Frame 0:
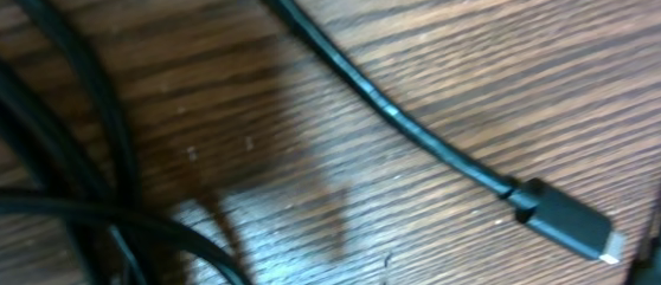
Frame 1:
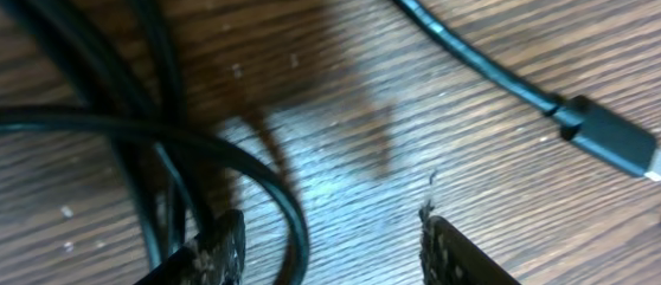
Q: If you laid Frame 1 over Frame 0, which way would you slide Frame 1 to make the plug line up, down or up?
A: Down
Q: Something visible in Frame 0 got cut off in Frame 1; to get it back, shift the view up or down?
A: Up
